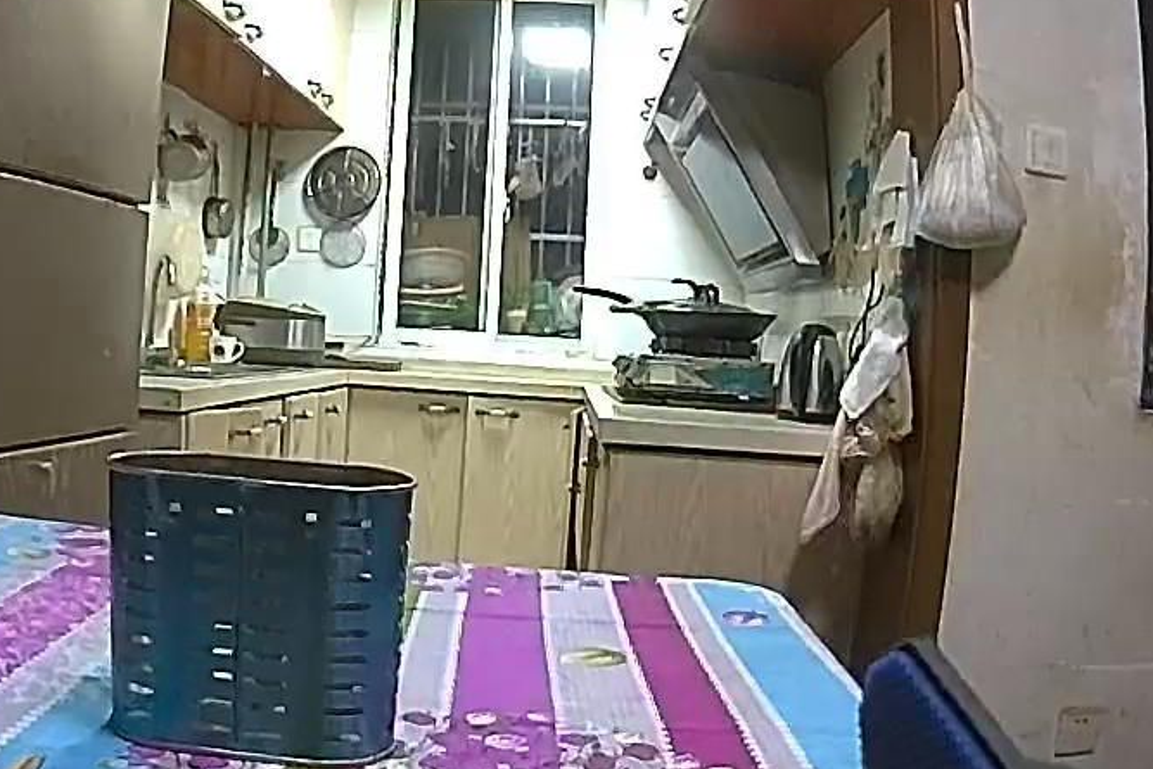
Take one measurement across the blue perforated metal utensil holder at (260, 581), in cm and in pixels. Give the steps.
Real size ≈ 14.1 cm
Edges: (112, 599), (401, 618)
Size in the image = sqrt((401 - 112)^2 + (618 - 599)^2) = 290 px
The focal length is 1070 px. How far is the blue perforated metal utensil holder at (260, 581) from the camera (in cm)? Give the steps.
Depth = focal length * real size / size in the image = 1070 * 14.1 / 290 = 52.0 cm
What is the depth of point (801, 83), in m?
2.470
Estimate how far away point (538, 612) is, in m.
0.794
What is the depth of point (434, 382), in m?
3.435
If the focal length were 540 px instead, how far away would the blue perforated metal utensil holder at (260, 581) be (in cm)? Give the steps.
Depth = focal length * real size / size in the image = 540 * 14.1 / 290 = 26.3 cm
